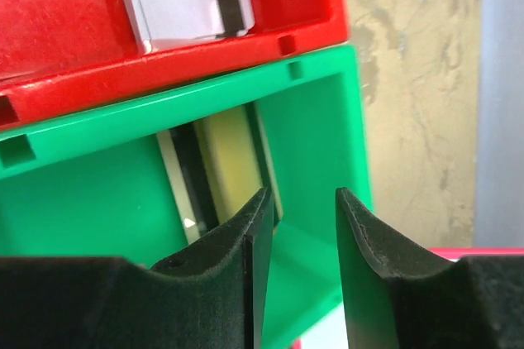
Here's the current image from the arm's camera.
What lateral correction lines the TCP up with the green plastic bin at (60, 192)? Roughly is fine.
left by 11cm
